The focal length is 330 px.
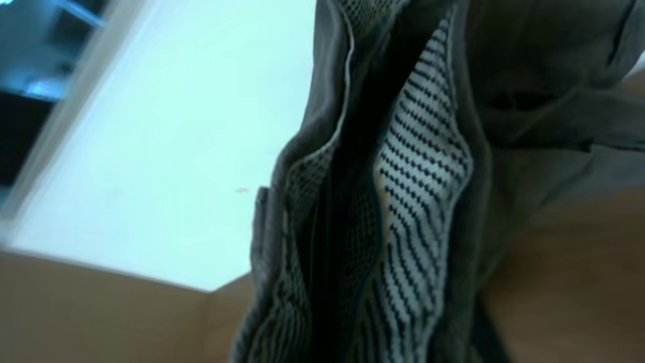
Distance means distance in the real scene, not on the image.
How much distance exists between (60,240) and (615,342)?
0.685 meters

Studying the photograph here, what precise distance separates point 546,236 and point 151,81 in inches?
15.82

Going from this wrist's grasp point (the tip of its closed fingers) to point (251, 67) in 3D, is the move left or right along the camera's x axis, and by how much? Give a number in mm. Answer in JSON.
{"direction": "left", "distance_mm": 65}

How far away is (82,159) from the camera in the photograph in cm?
37.6

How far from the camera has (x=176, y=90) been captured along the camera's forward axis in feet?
1.015

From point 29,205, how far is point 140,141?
23.9 cm

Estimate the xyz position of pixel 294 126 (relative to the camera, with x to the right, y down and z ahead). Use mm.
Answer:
(-32, -59, 349)

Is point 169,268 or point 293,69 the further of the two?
point 169,268

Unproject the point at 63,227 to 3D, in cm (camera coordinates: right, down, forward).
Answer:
(-38.5, 6.7, 47.8)

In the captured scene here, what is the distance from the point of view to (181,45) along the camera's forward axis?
0.277 meters

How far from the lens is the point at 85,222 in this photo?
469 millimetres

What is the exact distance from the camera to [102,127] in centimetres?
34.2

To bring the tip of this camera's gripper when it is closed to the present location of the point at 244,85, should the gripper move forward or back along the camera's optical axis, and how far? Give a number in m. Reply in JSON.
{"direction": "forward", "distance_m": 0.213}

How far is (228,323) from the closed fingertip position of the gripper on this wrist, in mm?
596

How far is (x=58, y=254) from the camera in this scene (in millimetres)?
538

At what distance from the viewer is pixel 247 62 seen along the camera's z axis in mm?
290

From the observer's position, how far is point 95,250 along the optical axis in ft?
1.762

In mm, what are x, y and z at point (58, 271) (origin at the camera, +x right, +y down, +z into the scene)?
(-440, 148, 535)

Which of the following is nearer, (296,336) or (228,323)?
(296,336)

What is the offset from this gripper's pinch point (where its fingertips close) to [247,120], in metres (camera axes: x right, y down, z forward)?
(-0.080, -0.098, 0.247)

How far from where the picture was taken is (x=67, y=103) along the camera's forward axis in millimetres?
342

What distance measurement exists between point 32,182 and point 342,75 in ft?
1.687

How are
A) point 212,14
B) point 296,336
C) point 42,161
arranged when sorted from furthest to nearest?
point 42,161
point 212,14
point 296,336

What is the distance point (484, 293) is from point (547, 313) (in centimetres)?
5.5

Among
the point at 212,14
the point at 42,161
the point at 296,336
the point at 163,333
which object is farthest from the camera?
the point at 163,333

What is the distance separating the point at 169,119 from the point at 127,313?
0.432m

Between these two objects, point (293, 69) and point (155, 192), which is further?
point (155, 192)
